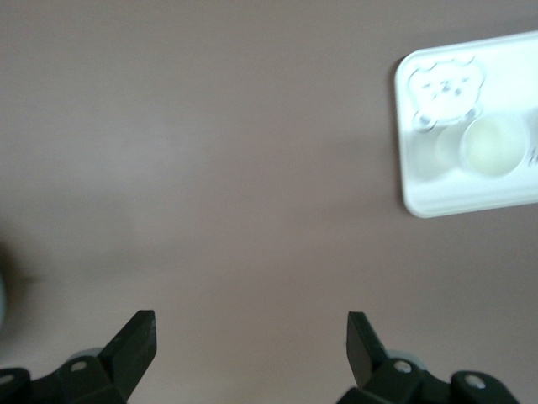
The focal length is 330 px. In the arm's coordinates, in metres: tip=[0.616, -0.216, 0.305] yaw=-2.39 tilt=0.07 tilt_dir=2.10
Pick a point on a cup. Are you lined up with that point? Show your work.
Cup: pixel (488, 146)
Where the gripper would land: (267, 216)
Gap right in the picture ≈ 0.285 m
Gap up in the picture ≈ 0.091 m
Picture right, in the arm's axes = (cos(yaw), sin(yaw)) = (cos(-2.39), sin(-2.39)) = (-0.731, -0.683)
Picture up, in the arm's axes = (-sin(yaw), cos(yaw)) = (0.683, -0.731)
Move = gap right × picture right + gap up × picture up = 0.285 × (-0.731, -0.683) + 0.091 × (0.683, -0.731) = (-0.146, -0.261) m
New position = tip + move = (0.616, -0.216) + (-0.146, -0.261) = (0.470, -0.477) m
Distance to move = √((-0.146)² + (-0.261)²) = 0.299 m
Lined up (within 0.02 m)? 0.299 ≥ 0.02, so no
